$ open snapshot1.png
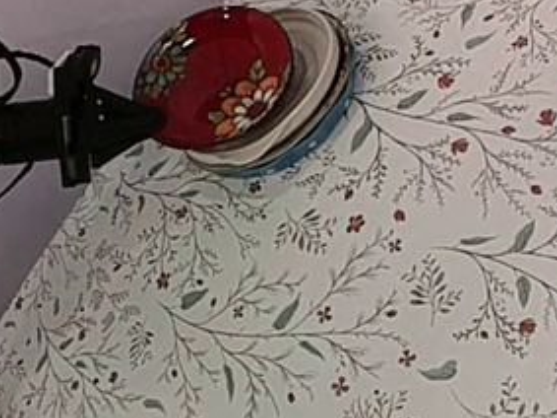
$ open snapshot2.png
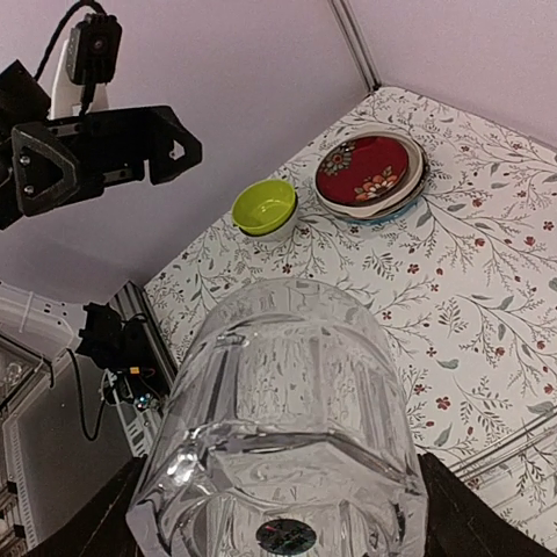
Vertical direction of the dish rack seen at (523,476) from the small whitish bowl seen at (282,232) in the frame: down
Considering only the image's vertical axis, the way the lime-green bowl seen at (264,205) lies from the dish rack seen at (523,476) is up.
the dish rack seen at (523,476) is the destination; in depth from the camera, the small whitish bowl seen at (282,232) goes closer
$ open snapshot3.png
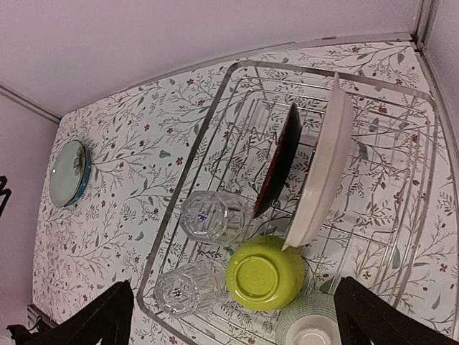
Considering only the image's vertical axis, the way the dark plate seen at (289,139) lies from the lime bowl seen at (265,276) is up.
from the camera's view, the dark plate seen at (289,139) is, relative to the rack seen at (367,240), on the left.
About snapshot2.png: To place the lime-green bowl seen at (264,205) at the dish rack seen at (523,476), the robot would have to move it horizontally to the right in the image.
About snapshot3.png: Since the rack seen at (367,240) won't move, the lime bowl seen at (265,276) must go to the right in the image to meet it.
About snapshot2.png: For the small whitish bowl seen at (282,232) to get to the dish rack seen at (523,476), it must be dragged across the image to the right.
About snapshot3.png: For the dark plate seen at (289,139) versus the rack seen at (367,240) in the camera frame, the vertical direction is up.
